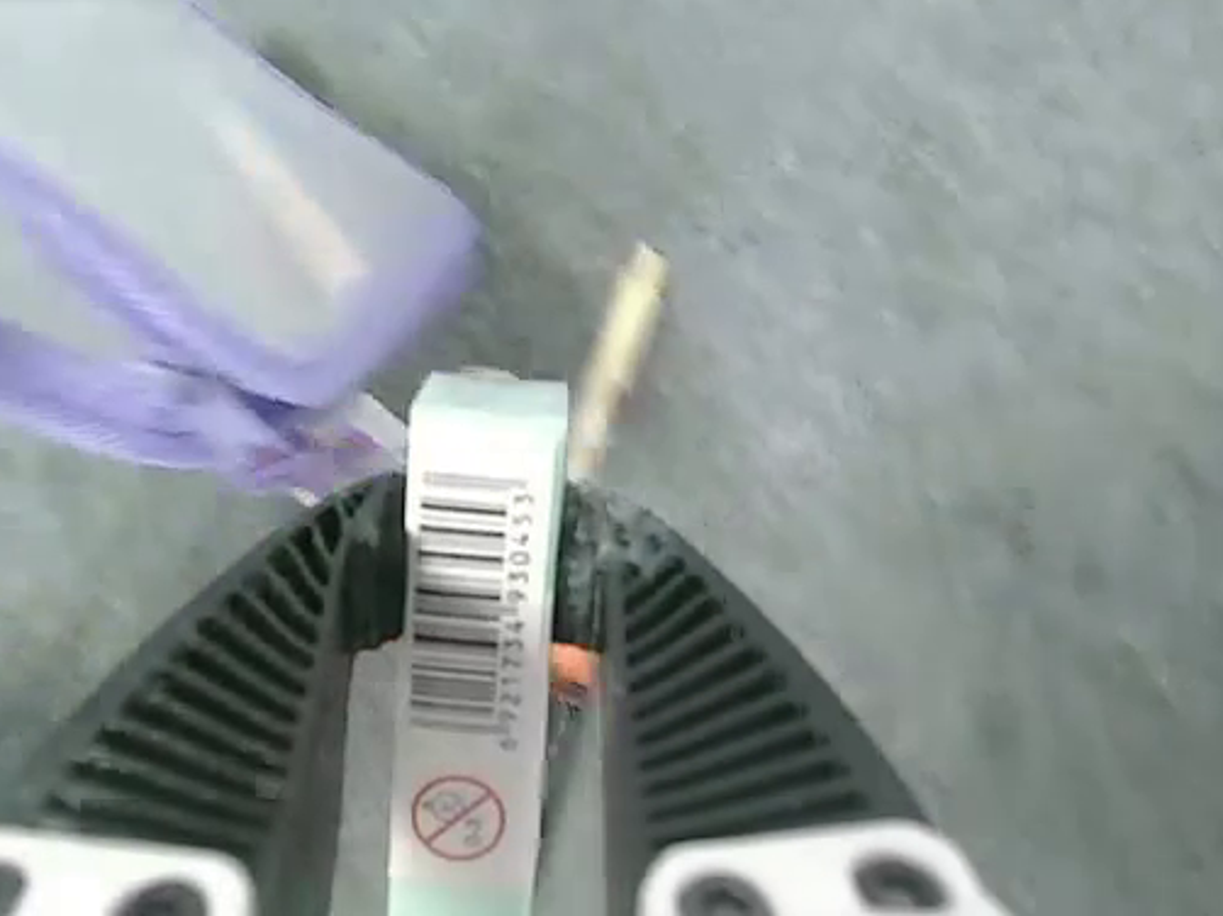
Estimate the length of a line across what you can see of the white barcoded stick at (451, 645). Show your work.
True span ≈ 1.6 cm
Opposite edges: (400, 643), (546, 650)
Span in the image = √((546 - 400)² + (650 - 643)²) = 146 px
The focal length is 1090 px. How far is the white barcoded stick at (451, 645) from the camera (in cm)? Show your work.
Distance = focal length × true span / span in the image = 1090 × 1.6 / 146 = 11.9 cm
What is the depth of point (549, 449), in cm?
11.6
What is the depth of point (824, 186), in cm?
36.9
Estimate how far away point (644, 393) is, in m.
0.34
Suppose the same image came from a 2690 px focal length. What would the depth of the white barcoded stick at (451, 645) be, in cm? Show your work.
Distance = focal length × true span / span in the image = 2690 × 1.6 / 146 = 29.5 cm
